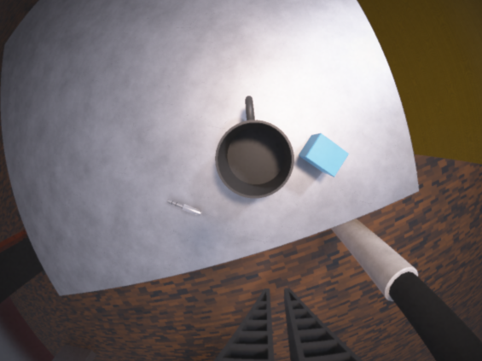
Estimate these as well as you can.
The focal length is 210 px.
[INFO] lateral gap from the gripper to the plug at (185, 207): 13cm to the left
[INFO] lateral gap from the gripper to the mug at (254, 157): 2cm to the left
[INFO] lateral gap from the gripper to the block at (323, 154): 7cm to the right
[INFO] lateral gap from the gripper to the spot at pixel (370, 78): 17cm to the right
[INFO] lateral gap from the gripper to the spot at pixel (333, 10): 11cm to the right
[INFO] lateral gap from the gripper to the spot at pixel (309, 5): 7cm to the right
